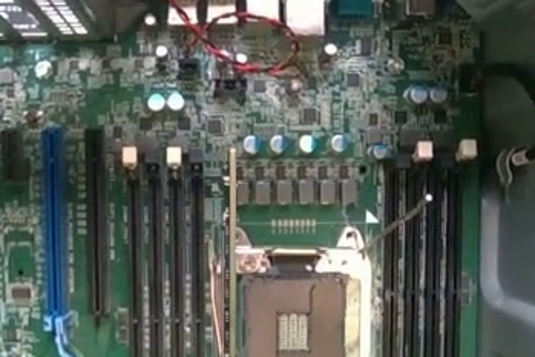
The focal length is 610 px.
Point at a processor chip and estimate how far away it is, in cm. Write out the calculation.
Location: (296, 313)
Opposite edges: (246, 331), (344, 331)
Size in the image = 344 - 246 = 98 px
Physical size: about 4.9 cm
Distance from the camera = focal length * physical size / size in the image = 610 * 4.9 / 98 = 30.5 cm
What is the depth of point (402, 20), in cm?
28.0
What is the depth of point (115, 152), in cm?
30.0
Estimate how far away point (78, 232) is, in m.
0.303
